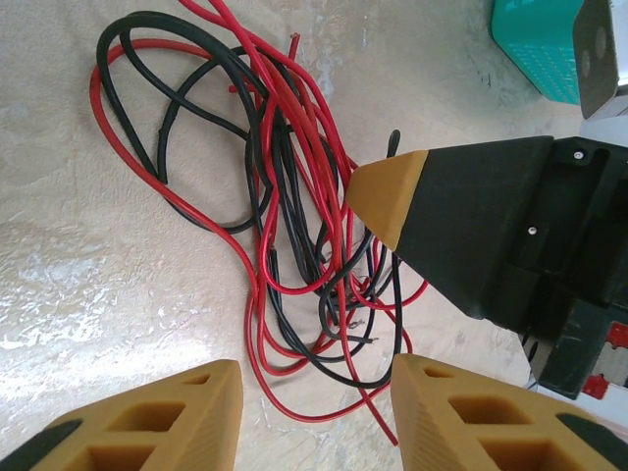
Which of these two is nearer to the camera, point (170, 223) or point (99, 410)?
point (99, 410)

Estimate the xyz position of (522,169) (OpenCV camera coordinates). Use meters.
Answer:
(0.063, -0.019, 0.113)

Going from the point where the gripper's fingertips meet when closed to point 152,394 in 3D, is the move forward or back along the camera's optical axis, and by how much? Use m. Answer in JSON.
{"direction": "back", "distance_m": 0.021}

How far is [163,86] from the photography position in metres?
0.143

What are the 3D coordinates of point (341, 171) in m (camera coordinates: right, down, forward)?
(0.013, -0.026, 0.159)

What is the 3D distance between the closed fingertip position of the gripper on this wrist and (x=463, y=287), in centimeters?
5.8

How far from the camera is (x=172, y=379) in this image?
0.079 meters

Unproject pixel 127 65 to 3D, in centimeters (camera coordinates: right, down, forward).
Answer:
(-6.7, -6.1, 13.8)

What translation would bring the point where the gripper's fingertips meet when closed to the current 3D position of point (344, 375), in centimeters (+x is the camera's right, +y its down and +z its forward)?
(2.3, 6.4, 17.1)

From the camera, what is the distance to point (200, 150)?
16.4 cm

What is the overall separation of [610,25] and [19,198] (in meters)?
0.202

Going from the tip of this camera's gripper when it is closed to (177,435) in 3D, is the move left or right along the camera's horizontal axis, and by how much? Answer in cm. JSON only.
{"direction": "left", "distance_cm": 2.2}

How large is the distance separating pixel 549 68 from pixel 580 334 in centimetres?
34.6

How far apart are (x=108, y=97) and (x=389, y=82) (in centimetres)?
17.3

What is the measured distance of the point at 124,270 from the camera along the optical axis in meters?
0.149

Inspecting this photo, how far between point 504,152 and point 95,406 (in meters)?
0.122

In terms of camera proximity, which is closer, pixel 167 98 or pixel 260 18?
pixel 167 98

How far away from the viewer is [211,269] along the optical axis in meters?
0.177

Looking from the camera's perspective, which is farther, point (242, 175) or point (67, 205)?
point (242, 175)

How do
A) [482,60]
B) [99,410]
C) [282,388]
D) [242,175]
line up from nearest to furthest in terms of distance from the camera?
[99,410], [242,175], [282,388], [482,60]

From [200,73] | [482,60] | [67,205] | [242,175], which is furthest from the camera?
[482,60]

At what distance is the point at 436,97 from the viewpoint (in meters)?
0.288

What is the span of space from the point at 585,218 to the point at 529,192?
0.016 metres

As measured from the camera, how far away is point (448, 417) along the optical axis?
0.063 m

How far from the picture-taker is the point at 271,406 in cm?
21.9

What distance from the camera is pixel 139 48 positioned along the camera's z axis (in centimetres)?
14.0

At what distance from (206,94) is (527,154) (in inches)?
4.87
